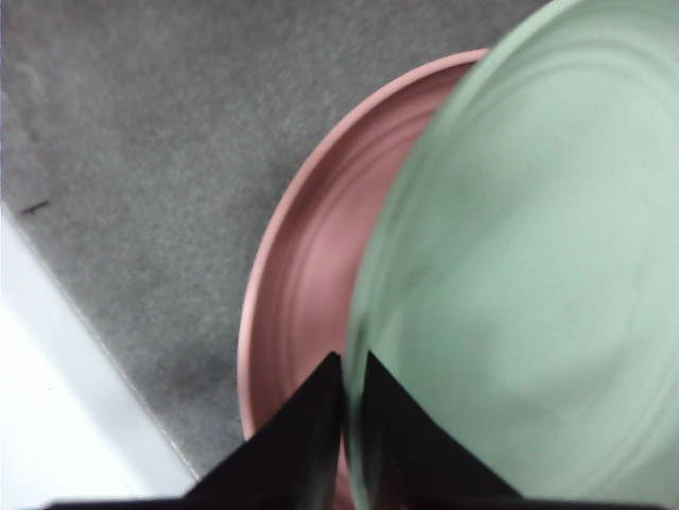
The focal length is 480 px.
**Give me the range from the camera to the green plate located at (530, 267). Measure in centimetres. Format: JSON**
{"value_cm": 15}

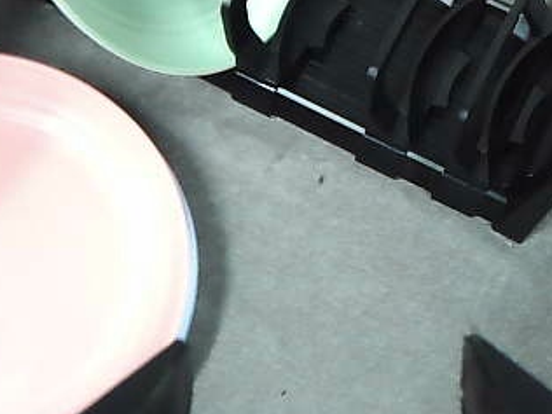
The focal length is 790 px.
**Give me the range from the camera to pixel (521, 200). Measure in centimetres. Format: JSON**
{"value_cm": 35}

